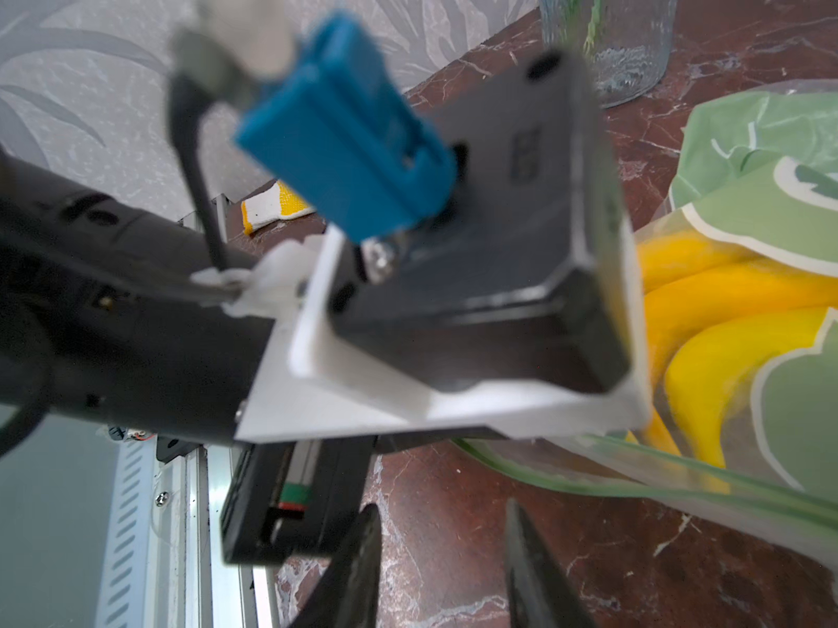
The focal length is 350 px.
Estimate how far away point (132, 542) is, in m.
0.265
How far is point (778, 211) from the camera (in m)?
0.165
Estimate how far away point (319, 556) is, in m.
0.085
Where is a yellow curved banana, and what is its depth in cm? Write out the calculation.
Position in the image: (676, 256)
Endpoints: (686, 230), (699, 271)
Apparent size = √((699 - 686)² + (271 - 230)²) = 43 px
True size ≈ 2.2 cm
Distance from the camera = focal length · true size / apparent size = 350 · 2.2 / 43 = 17.9 cm
